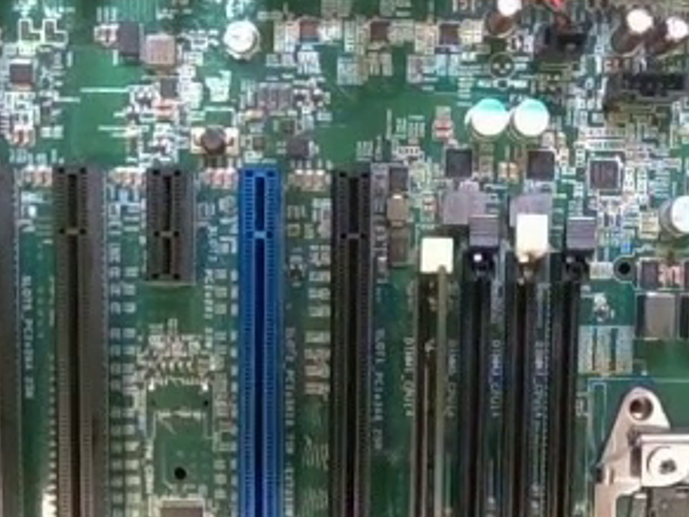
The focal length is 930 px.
[INFO] the spot at (600, 385) camera depth: 8.3 inches
[INFO] depth to the spot at (499, 102): 8.2 inches
[INFO] the spot at (499, 102) → the spot at (76, 440) length: 4.7 inches
[INFO] the spot at (64, 430) depth: 8.1 inches
[INFO] depth to the spot at (277, 468): 8.2 inches
[INFO] distance between the spot at (600, 385) and the spot at (64, 430): 4.8 inches
